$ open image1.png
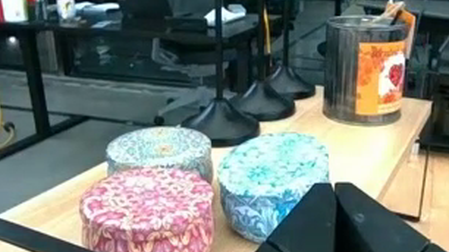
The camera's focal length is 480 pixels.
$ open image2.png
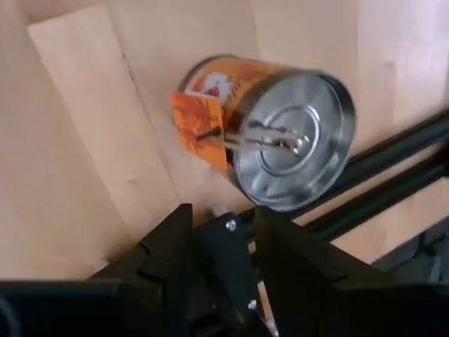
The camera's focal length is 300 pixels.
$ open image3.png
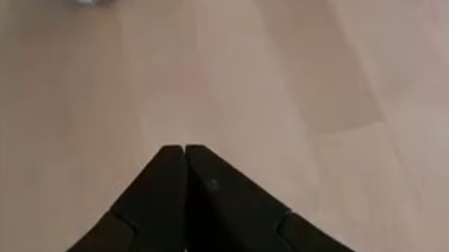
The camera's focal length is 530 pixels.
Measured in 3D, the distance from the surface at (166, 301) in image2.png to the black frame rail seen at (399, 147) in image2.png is 33.0 centimetres.
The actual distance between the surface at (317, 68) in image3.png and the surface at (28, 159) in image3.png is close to 19.0 centimetres.
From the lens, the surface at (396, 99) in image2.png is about 31.4 centimetres away.
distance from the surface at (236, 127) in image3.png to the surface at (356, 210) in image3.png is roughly 8.0 centimetres
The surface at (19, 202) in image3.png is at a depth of 30.6 centimetres.
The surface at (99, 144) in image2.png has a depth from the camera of 19.8 centimetres.
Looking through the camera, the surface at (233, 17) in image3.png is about 36.5 centimetres away.
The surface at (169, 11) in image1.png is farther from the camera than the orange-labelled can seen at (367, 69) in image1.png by 198.2 centimetres.
